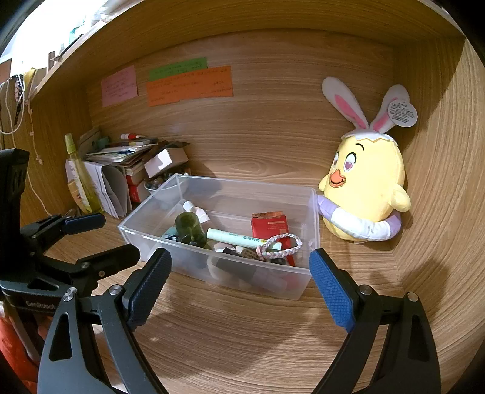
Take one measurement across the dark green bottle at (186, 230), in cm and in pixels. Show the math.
Physical size ≈ 3.9 cm
Edge pixels: (176, 233), (202, 228)
Size in the image = √((202 - 176)² + (233 - 228)²) = 26 px
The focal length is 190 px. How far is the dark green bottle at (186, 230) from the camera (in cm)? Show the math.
Depth = focal length × physical size / size in the image = 190 × 3.9 / 26 = 28.5 cm
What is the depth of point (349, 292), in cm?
6.7
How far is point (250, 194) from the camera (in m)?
0.32
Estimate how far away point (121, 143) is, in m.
0.38
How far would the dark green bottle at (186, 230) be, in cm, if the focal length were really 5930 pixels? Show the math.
Depth = focal length × physical size / size in the image = 5930 × 3.9 / 26 = 889.5 cm
